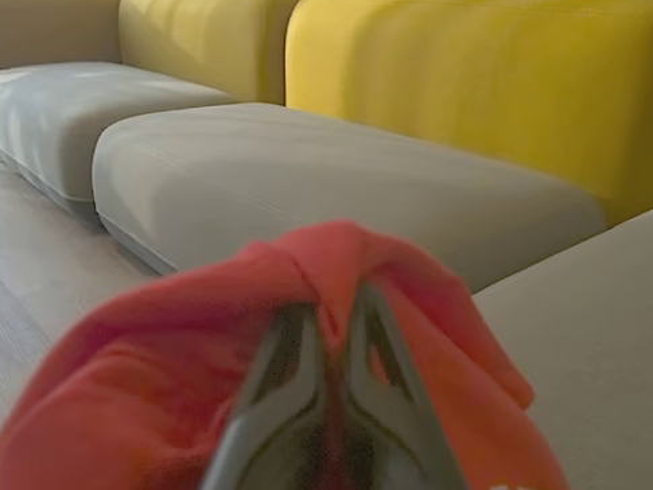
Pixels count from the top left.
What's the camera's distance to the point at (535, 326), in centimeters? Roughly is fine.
around 66 centimeters
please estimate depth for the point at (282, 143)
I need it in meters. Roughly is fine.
around 1.35 meters
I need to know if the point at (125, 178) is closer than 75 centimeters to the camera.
no
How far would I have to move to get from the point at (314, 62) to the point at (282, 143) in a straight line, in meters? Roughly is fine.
around 0.53 meters
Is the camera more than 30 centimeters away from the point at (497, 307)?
yes
